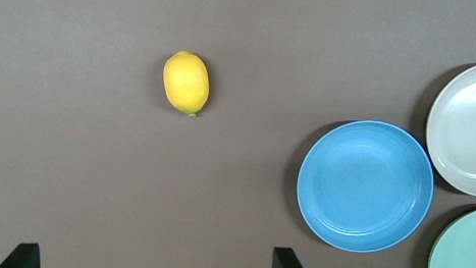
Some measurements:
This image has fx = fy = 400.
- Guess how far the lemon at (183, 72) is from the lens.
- 53.5 cm
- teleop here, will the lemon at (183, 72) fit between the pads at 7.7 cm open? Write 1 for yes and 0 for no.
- 1
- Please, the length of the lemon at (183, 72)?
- 8.6 cm
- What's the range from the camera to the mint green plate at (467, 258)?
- 58.9 cm
